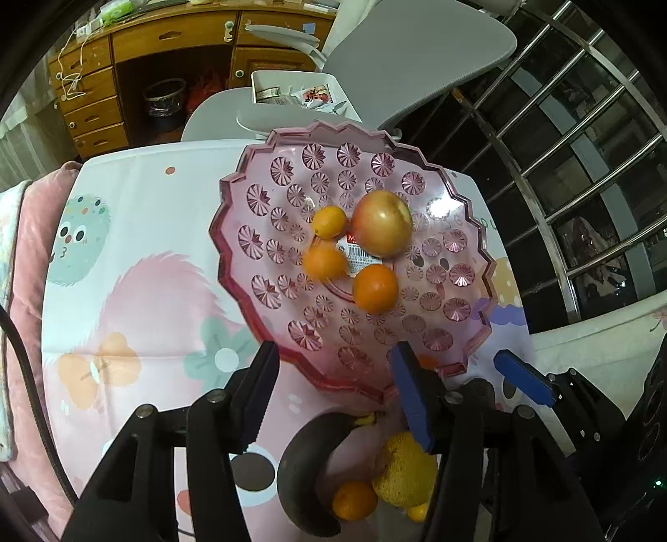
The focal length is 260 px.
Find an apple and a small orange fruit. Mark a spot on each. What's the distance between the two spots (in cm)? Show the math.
Apple: at (380, 219), depth ~ 22.1 cm
Small orange fruit: at (355, 499), depth ~ 15.4 cm
Gap in the image plane ~ 23.5 cm
Depth gap = 22.1 - 15.4 = 6.7 cm
Straight-line distance = sqrt(gap in the image plane**2 + depth gap**2) = sqrt(23.5**2 + 6.7**2) = 24.4 cm
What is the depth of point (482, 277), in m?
0.238
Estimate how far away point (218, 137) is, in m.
0.509
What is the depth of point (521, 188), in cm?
41.1
